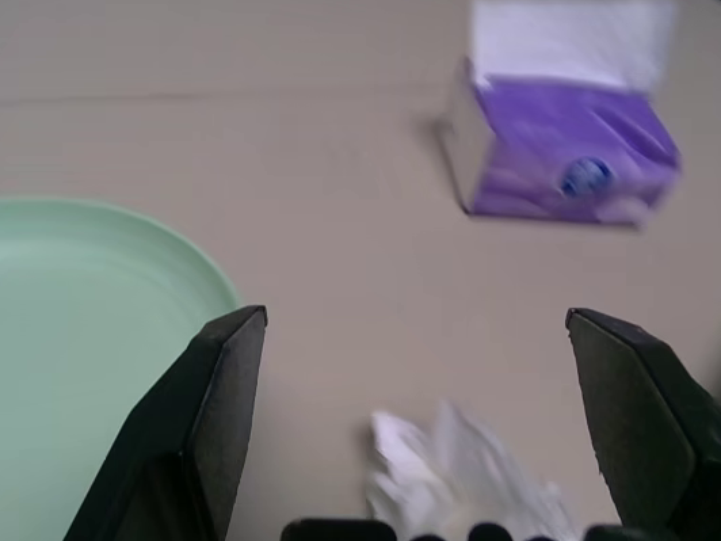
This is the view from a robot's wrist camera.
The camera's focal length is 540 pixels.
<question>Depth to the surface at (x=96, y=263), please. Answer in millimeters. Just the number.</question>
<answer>225</answer>
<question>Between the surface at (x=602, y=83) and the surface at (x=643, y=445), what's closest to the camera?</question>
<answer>surface at (x=643, y=445)</answer>
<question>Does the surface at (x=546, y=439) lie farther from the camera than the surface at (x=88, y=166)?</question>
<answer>No</answer>
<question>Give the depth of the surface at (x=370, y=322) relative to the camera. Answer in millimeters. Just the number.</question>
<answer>251</answer>
